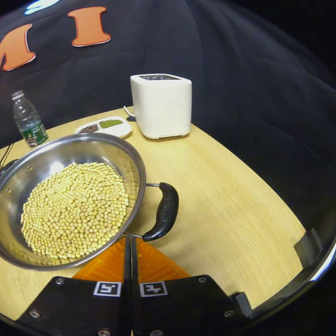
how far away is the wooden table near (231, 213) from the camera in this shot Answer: approx. 8.4 inches
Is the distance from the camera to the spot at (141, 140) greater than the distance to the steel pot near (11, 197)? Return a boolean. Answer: true
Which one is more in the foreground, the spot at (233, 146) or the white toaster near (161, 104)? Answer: the white toaster near (161, 104)
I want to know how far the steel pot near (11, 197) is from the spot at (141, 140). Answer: approx. 12.6 inches
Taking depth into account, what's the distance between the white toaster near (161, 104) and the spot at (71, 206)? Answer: approx. 10.8 inches
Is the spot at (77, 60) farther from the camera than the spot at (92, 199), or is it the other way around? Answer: the spot at (77, 60)
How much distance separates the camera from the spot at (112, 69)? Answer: approx. 19.6 inches
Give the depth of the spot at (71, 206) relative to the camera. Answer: approx. 7.4 inches
